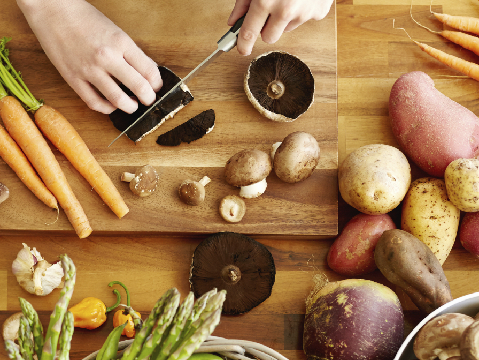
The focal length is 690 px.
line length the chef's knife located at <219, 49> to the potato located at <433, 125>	9.4 inches.
